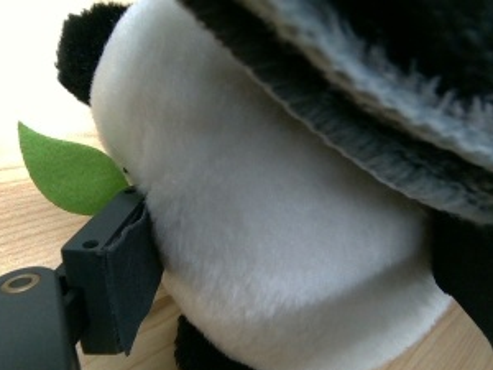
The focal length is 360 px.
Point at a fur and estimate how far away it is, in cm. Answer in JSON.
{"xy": [293, 242], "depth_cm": 7.6}
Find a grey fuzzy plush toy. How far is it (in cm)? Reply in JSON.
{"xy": [326, 176], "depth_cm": 7.2}
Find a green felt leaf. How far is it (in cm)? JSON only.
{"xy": [69, 158], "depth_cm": 12.1}
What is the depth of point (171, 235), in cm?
8.4
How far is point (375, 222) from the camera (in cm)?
7.5
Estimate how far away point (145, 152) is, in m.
0.086
